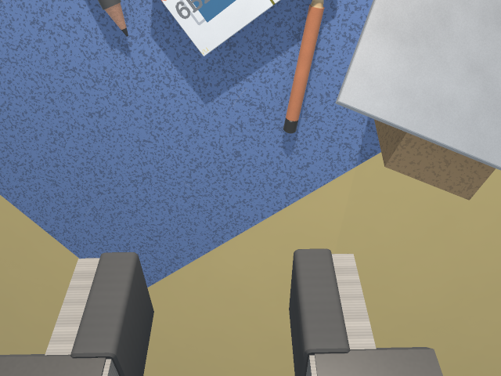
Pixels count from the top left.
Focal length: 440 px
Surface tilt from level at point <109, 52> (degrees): 0
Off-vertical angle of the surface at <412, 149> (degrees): 90
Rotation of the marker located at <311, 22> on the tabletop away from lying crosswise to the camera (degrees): 82
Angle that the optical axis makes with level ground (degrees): 55
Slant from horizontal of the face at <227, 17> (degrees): 0
